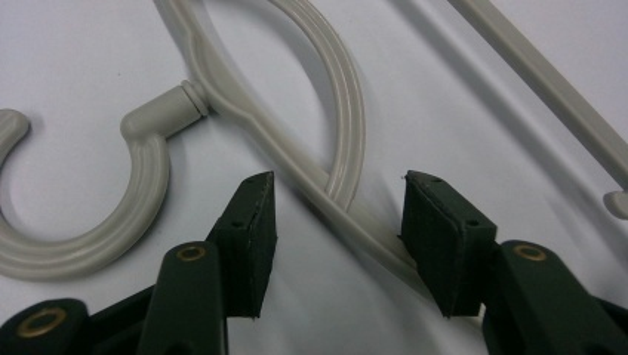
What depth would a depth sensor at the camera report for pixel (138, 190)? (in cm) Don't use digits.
nine centimetres

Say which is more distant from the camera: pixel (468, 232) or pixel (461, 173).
pixel (461, 173)

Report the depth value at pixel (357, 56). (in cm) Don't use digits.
eleven centimetres

